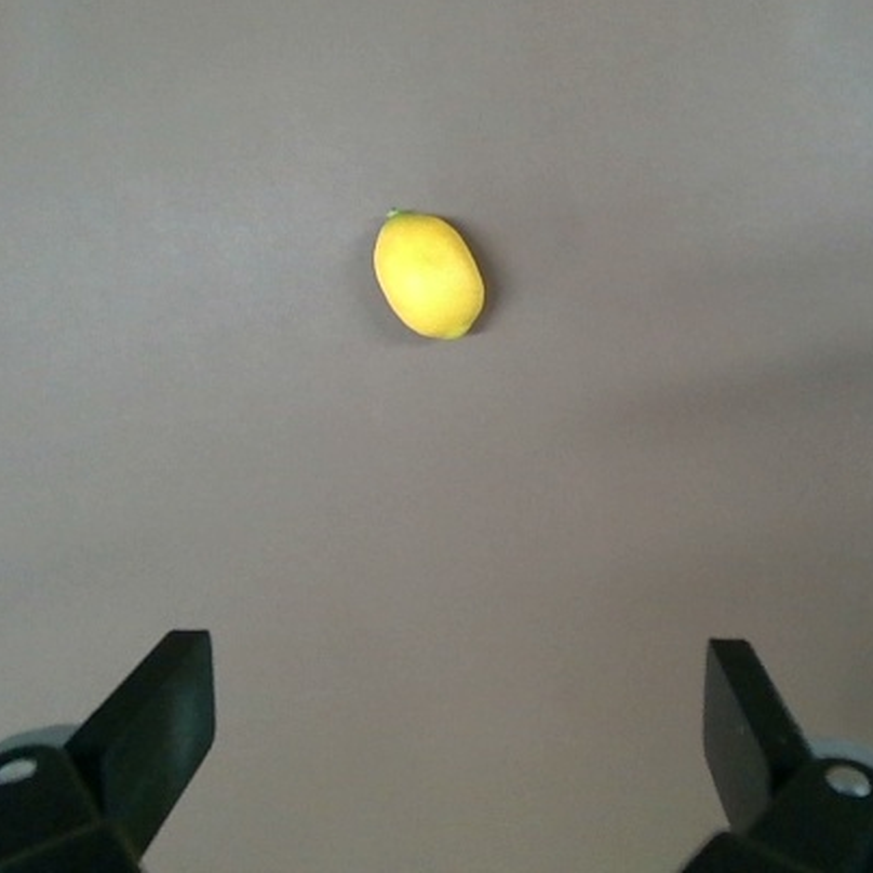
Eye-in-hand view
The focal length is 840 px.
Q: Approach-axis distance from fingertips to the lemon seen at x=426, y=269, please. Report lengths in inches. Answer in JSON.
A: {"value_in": 15}
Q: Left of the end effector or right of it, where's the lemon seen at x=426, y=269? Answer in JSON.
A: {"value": "left"}
